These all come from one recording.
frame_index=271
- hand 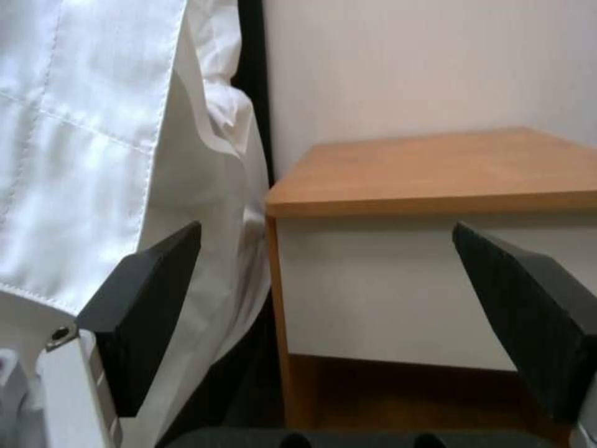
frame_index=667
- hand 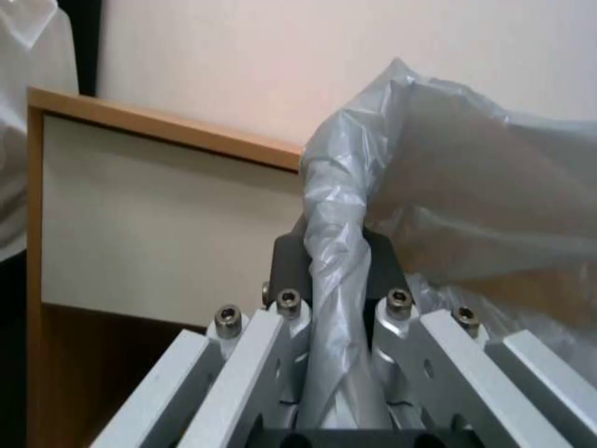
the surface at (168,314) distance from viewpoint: 329 mm
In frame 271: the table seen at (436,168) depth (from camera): 385 mm
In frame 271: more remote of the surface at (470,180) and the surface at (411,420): The surface at (411,420)
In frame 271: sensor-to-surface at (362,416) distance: 580 mm
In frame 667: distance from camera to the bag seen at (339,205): 115 mm
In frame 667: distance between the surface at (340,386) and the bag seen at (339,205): 49 mm
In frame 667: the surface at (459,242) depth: 183 mm
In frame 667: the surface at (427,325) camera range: 82 mm
